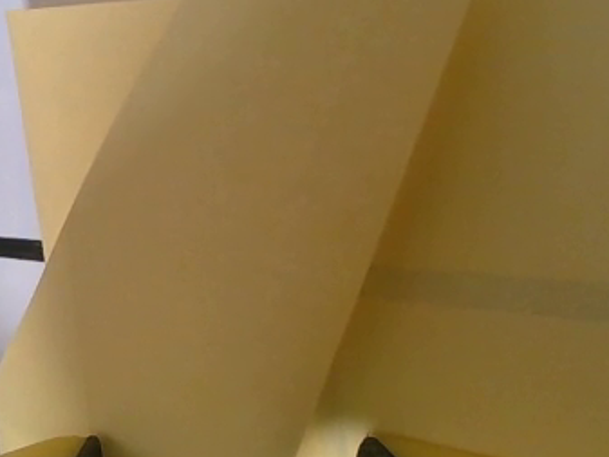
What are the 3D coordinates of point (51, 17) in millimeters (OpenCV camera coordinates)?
(-38, -32, 103)

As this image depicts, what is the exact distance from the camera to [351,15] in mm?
74

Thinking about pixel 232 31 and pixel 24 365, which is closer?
pixel 232 31

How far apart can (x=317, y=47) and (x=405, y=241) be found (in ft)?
0.078

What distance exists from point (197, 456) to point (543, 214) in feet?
0.175

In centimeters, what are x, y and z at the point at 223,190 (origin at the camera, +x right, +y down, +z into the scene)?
(-1.0, -0.4, 8.3)

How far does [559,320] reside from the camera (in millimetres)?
76

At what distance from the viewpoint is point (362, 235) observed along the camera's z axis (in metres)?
0.083

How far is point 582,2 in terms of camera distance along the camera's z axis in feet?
0.217

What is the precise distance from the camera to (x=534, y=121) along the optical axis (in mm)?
71

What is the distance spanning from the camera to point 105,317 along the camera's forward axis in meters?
0.093

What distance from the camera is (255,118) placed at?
8.0 centimetres

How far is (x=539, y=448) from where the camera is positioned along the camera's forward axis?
8.1 centimetres

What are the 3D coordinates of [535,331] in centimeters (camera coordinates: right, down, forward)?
(2.4, 1.1, 7.7)

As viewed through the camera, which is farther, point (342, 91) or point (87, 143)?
point (87, 143)

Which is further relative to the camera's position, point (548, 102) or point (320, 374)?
point (320, 374)

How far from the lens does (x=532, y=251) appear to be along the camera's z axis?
7.5 cm

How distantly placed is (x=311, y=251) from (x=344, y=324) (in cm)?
1.0

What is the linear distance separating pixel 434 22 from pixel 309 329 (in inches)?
1.50

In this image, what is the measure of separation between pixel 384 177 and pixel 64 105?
5.5 centimetres
